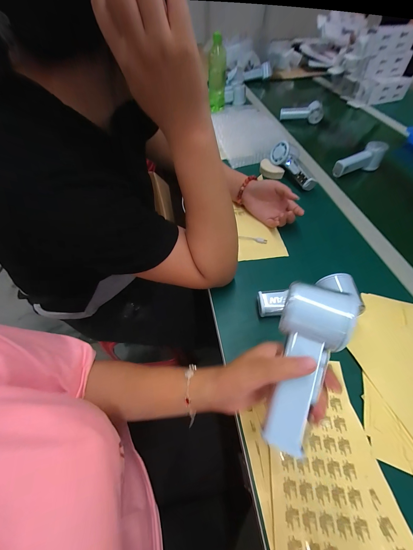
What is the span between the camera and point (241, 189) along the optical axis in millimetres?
488

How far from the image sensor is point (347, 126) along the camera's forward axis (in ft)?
3.357

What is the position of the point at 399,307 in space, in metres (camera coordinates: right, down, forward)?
(0.323, 0.054, 0.361)

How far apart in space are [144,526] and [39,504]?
0.678ft

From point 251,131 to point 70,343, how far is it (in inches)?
31.11

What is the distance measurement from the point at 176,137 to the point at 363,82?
3.774 feet

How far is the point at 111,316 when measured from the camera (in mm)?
512

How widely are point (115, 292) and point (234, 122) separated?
671 millimetres

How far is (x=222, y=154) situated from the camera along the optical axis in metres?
0.674

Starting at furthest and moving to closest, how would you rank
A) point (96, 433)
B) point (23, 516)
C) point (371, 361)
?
1. point (371, 361)
2. point (96, 433)
3. point (23, 516)

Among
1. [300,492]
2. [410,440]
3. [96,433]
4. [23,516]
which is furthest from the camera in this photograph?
[410,440]

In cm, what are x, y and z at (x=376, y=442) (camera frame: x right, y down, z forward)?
(20.5, 20.1, 25.9)

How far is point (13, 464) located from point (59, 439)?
0.030 m

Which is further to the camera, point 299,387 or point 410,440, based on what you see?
point 410,440

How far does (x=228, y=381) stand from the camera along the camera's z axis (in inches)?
8.75

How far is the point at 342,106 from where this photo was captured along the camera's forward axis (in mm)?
1001

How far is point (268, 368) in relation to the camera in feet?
0.656

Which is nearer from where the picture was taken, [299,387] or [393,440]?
[299,387]

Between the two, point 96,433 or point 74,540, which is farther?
point 96,433

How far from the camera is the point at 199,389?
237 mm

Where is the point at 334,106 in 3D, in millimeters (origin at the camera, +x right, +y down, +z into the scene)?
(608, -800, 1021)

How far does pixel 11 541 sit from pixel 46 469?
0.113 feet

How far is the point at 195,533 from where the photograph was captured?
1.083ft
